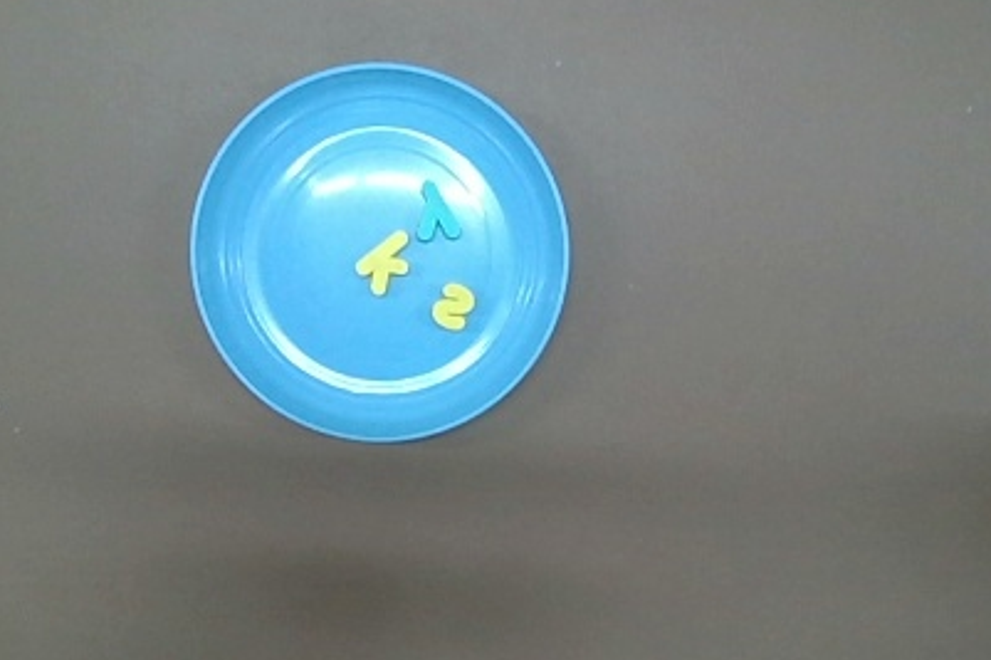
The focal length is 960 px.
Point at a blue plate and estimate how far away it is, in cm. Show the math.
Pixel: (381, 248)
Edges: (191, 253), (567, 253)
Apparent span = 567 − 191 = 376 px
True span ≈ 19.8 cm
Distance from the camera = focal length × true span / apparent span = 960 × 19.8 / 376 = 50.6 cm
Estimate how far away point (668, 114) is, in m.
0.526
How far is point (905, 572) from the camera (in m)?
0.551
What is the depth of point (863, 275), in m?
0.536
